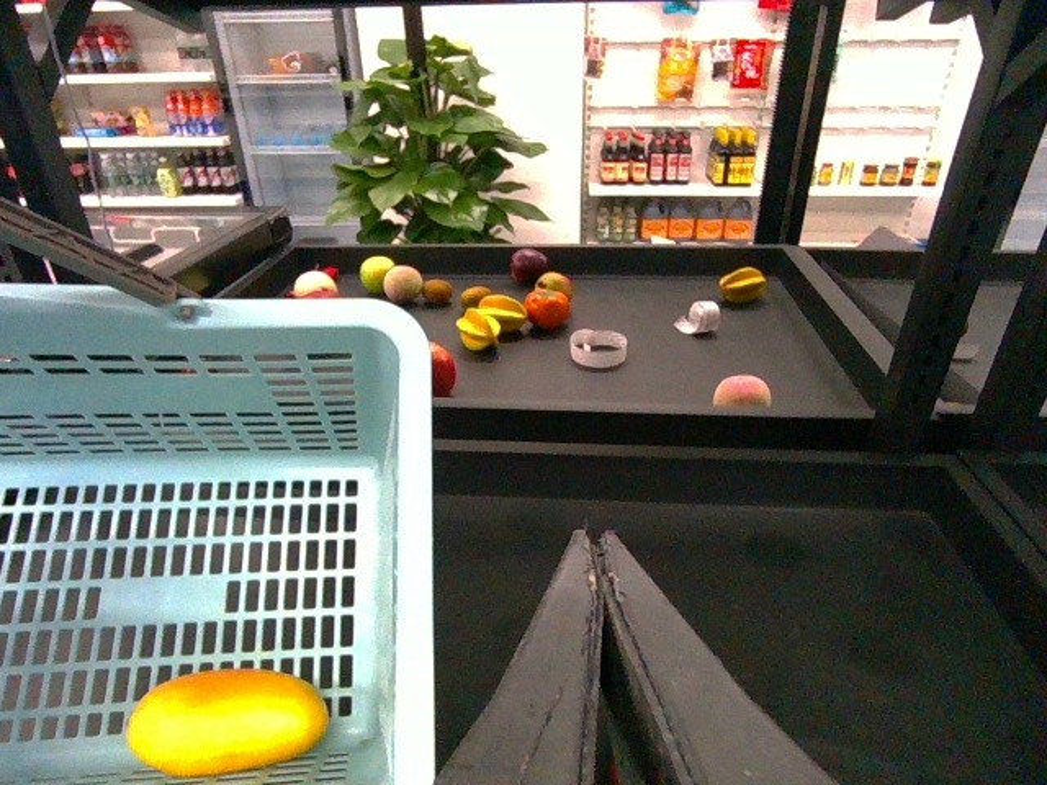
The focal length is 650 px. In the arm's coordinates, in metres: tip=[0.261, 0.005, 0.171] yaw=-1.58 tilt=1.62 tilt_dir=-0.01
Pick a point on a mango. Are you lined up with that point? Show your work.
Mango: at (226, 718)
Spot straight below the gripper: below the image
Error right in the image ≈ -0.199 m
Error up in the image ≈ 0.177 m
Image right, in the arm's axes = (cos(yaw), sin(yaw)) = (cos(-1.58), sin(-1.58)) = (-0.009, -1.000)
Image up, in the arm's axes = (-sin(yaw), cos(yaw)) = (1.000, -0.009)
Move = error right × image right + error up × image up = -0.199 × (-0.009, -1.000) + 0.177 × (1.000, -0.009) = (0.179, 0.197) m
Goal = tip + move = (0.261, 0.005) + (0.179, 0.197) = (0.440, 0.202) m
Distance to move = √(0.179² + 0.197²) = 0.266 m
Lined up (within 0.02 m)? 0.266 ≥ 0.02, so no
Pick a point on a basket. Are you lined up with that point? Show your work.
Basket: at (213, 345)
Spot straight below the gripper: below the image
Error right in the image ≈ -0.186 m
Error up in the image ≈ 0.255 m
Image right, in the arm's axes = (cos(yaw), sin(yaw)) = (cos(-1.58), sin(-1.58)) = (-0.009, -1.000)
Image up, in the arm's axes = (-sin(yaw), cos(yaw)) = (1.000, -0.009)
Move = error right × image right + error up × image up = -0.186 × (-0.009, -1.000) + 0.255 × (1.000, -0.009) = (0.257, 0.184) m
Goal = tip + move = (0.261, 0.005) + (0.257, 0.184) = (0.518, 0.189) m
Distance to move = √(0.257² + 0.184²) = 0.316 m
Lined up (within 0.02 m)? 0.316 ≥ 0.02, so no
